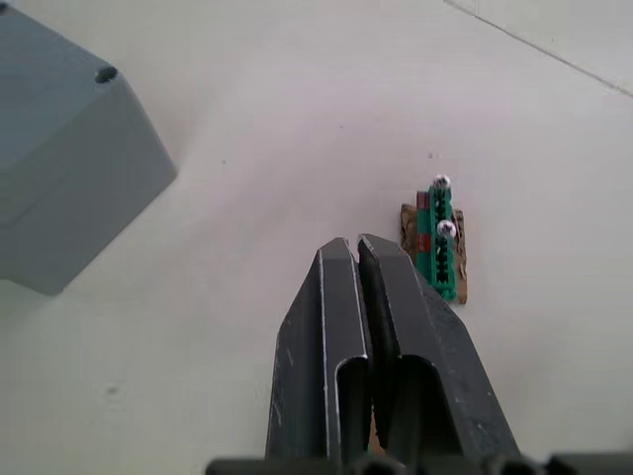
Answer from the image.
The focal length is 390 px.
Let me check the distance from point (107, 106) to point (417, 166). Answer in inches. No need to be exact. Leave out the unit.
5
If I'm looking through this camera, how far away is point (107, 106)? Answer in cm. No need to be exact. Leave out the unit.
13
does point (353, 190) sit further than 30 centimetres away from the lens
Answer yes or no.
No.
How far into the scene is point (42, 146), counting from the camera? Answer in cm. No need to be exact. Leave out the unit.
12
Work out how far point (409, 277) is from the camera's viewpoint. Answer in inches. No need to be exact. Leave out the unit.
3
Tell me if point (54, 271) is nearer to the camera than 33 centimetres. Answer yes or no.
Yes.
